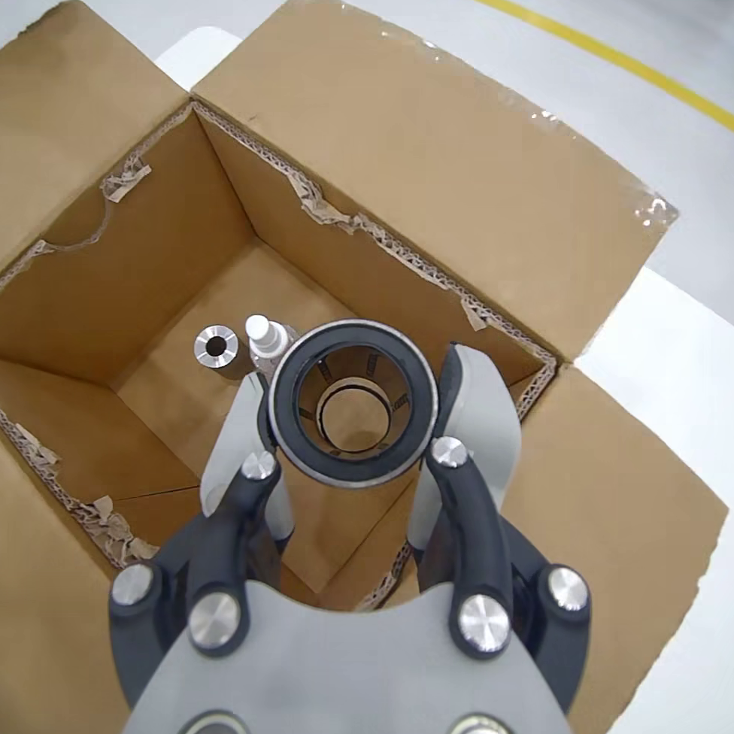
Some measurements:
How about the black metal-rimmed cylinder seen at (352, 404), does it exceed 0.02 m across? Yep
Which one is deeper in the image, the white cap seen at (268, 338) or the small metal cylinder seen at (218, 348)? The small metal cylinder
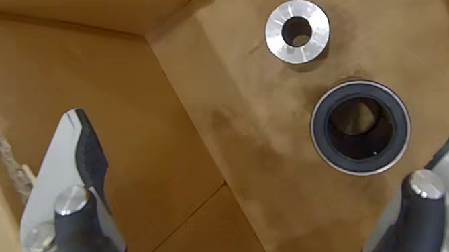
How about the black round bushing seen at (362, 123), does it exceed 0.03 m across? Yep
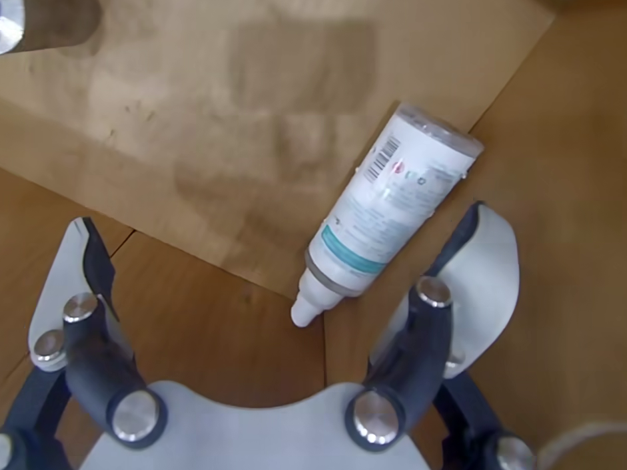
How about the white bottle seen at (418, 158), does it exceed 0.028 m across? Yep
